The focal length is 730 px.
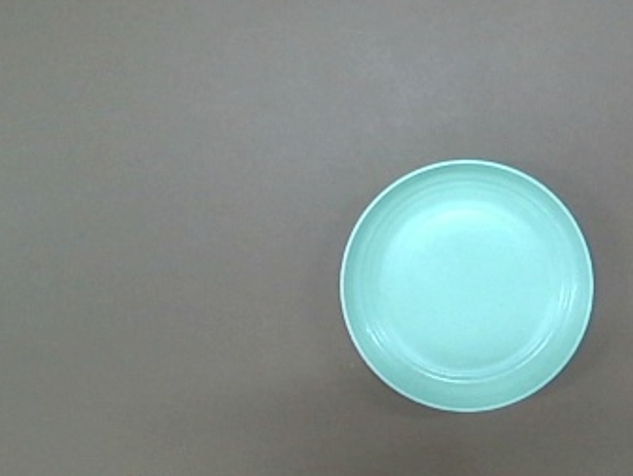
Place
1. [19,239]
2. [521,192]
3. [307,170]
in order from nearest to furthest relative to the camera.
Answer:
[521,192] < [307,170] < [19,239]

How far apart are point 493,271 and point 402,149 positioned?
122 mm

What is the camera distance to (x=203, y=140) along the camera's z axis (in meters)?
0.607

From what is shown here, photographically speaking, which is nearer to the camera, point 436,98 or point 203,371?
point 436,98

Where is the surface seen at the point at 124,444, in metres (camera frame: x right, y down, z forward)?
(-0.155, 0.170, 0.632)

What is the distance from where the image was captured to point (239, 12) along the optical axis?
1.957 feet

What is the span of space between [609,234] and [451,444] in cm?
21.5

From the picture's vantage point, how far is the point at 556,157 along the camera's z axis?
56.5cm

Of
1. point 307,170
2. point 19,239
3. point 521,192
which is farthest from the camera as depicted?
point 19,239

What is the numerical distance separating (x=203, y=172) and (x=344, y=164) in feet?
0.374

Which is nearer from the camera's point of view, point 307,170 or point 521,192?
point 521,192

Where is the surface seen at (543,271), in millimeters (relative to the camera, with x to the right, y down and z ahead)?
(182, 27, 564)

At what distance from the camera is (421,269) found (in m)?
0.581

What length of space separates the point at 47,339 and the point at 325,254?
239 mm

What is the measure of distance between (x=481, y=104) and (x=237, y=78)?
0.648 ft

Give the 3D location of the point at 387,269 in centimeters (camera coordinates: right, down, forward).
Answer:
(5.8, 2.5, 58.5)

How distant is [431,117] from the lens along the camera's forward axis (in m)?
0.578

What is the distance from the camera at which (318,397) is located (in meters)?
0.605

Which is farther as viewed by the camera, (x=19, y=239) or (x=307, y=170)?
(x=19, y=239)

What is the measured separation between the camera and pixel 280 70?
0.594 metres

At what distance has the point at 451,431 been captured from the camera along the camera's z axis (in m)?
0.590

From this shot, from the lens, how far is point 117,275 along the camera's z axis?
62.4cm

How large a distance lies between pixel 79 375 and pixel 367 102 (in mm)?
324
